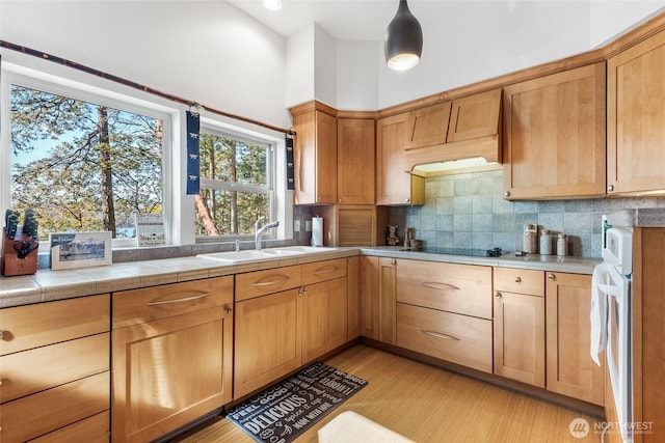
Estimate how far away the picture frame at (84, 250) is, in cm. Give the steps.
Opposite edges: (49, 252), (112, 249)
Actual size ≈ 34.5 cm
Apparent size = √((112 - 49)² + (252 - 249)²) = 63 px
Focal length ≈ 300 px
Distance from the camera = focal length × actual size / apparent size = 300 × 34.5 / 63 = 164.3 cm
